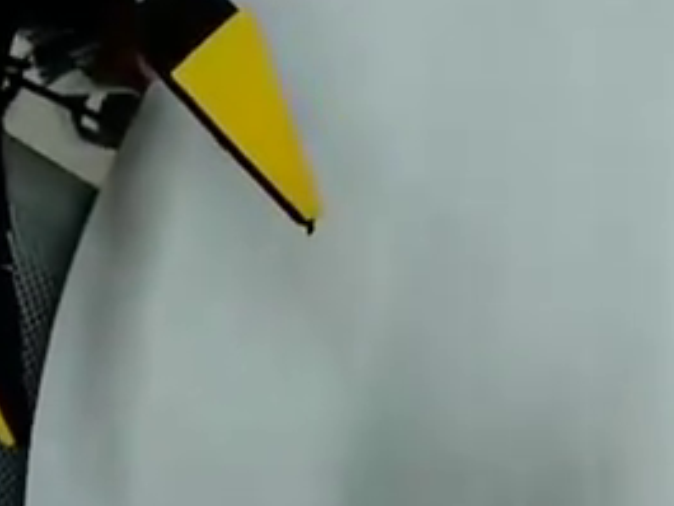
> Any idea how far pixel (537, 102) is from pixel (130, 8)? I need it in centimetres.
roughly 13.8 centimetres
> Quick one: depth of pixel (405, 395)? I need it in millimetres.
Depth: 148 millimetres.
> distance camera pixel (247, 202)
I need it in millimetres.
Around 195 millimetres.
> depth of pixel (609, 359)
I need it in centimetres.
13.4 centimetres or so.
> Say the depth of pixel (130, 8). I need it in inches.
Approximately 4.8 inches.
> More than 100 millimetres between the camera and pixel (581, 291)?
Yes
